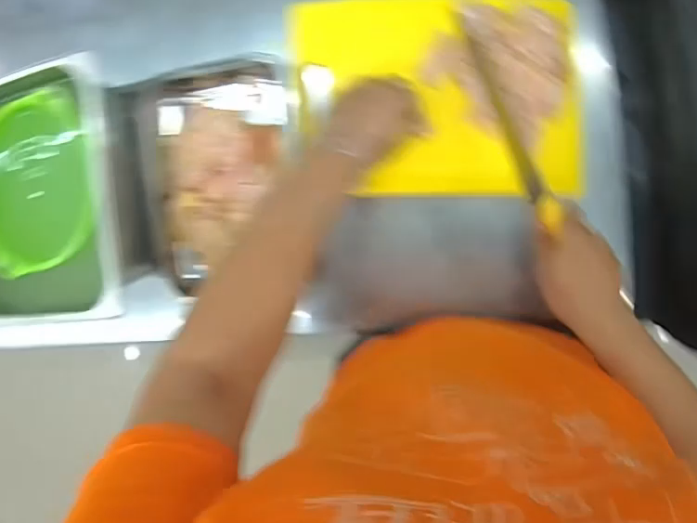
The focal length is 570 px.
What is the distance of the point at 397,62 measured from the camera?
64.2cm

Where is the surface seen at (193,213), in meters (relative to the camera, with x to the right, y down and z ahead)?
(-0.196, -0.061, 0.703)

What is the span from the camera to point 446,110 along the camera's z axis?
0.64m

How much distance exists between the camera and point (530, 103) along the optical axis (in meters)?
0.63

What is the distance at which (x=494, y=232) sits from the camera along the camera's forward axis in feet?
2.15

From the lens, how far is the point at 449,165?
0.65 m

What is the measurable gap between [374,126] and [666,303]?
1.301 ft

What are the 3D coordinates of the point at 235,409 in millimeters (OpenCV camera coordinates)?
(-90, 119, 442)

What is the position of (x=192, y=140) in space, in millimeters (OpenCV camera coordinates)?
(-198, -157, 705)

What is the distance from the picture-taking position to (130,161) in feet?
2.37

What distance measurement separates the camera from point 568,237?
0.54m

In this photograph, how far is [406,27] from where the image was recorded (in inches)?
24.98

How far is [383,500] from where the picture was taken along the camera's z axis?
0.27m
